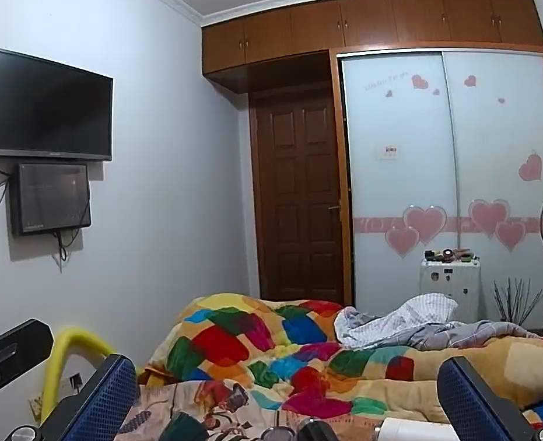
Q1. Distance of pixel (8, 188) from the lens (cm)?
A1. Roughly 119.0 cm from the viewpoint.

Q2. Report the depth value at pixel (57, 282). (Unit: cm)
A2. About 140.0 cm from the camera.

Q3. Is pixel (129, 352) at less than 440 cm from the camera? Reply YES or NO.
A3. YES

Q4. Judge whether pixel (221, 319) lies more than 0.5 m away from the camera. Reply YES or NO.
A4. YES

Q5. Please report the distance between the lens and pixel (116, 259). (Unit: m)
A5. Maybe 1.795 m.

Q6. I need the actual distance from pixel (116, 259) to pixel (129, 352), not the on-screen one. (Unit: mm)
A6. Around 518 mm.

